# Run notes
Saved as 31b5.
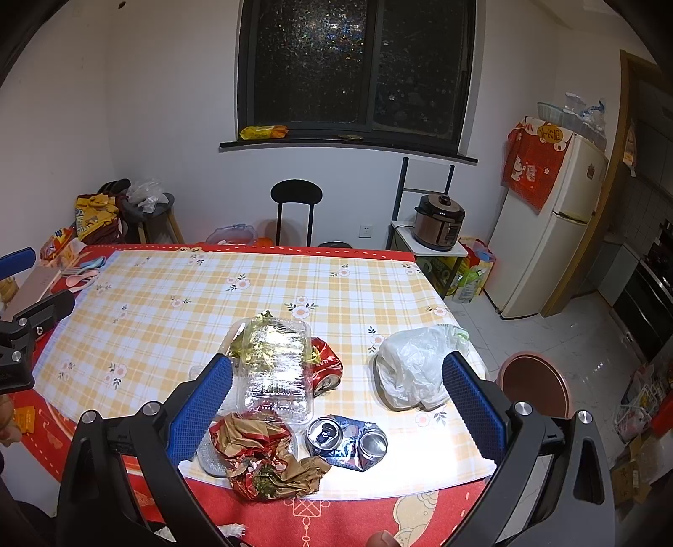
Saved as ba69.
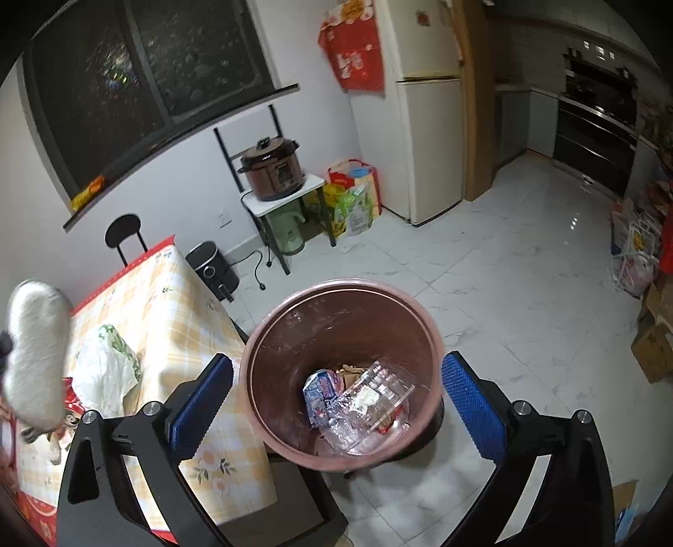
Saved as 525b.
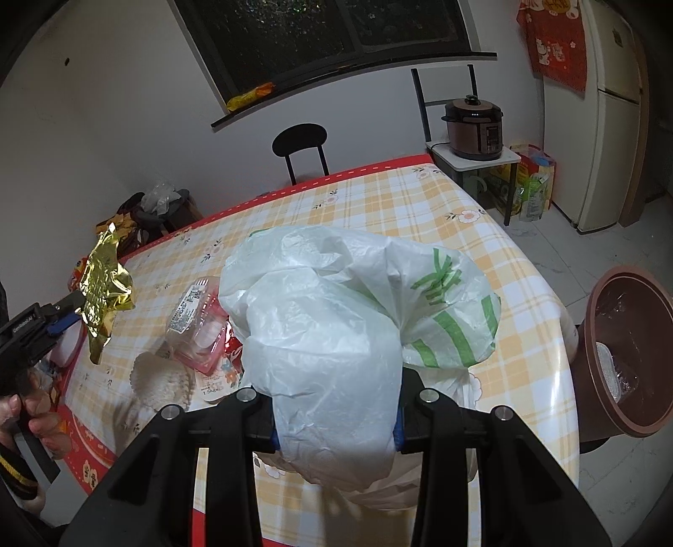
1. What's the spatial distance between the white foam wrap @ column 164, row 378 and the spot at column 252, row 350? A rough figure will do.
Roughly 0.28 m in a straight line.
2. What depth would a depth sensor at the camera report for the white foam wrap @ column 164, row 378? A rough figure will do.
The depth is 0.26 m.
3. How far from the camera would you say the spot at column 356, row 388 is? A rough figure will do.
That's 0.07 m.
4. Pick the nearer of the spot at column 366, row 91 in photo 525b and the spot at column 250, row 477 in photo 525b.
Pretty sure it's the spot at column 250, row 477 in photo 525b.
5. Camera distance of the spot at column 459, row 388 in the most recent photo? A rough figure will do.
The depth is 0.12 m.
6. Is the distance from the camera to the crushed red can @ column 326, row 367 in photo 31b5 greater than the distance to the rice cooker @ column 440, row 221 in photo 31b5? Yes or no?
No.
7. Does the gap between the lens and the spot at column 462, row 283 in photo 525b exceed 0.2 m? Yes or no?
No.
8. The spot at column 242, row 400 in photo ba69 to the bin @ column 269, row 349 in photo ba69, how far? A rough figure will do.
I'd say 0.09 m.
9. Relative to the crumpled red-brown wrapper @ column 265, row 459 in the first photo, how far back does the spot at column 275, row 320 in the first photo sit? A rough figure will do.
0.15 m farther.
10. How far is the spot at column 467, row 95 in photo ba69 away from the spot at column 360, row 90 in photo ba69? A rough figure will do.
Looks like 0.62 m.
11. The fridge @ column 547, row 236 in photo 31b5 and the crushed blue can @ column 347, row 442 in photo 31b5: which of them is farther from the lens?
I think the fridge.
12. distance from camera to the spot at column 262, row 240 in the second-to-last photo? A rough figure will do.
I'd estimate 1.67 m.
